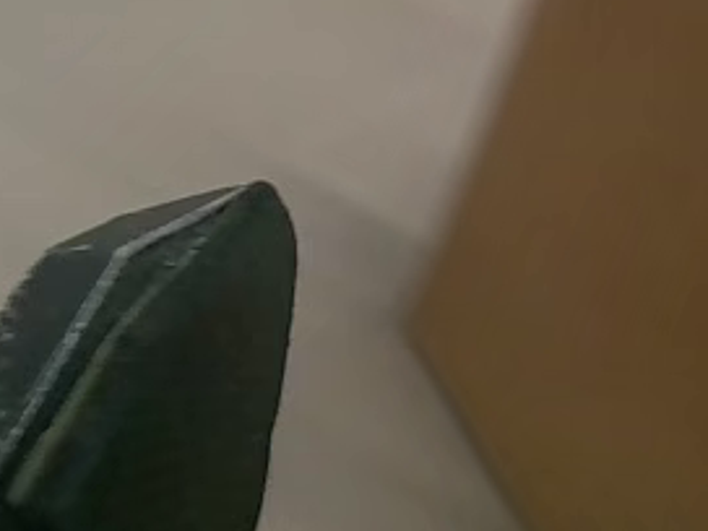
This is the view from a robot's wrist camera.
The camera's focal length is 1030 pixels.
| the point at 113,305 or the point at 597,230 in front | the point at 113,305 |
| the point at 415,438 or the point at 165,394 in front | the point at 165,394 |
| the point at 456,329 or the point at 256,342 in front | the point at 256,342 |
